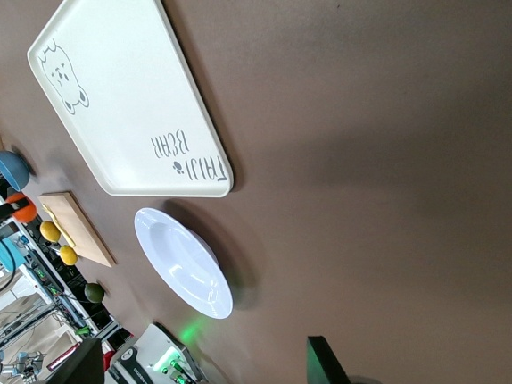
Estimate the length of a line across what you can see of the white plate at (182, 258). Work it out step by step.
Actual span ~ 21.1 cm
Edges: (136, 213), (231, 308)
Span in pixels = sqrt((231 - 136)**2 + (308 - 213)**2) = 134 px
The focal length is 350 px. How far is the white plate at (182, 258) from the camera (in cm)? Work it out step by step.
Depth = focal length * actual span / span in pixels = 350 * 21.1 / 134 = 55.1 cm
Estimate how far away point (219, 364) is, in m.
0.840
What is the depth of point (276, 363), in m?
0.598
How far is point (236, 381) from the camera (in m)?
0.824
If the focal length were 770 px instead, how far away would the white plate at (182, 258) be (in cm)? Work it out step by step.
Depth = focal length * actual span / span in pixels = 770 * 21.1 / 134 = 121.2 cm
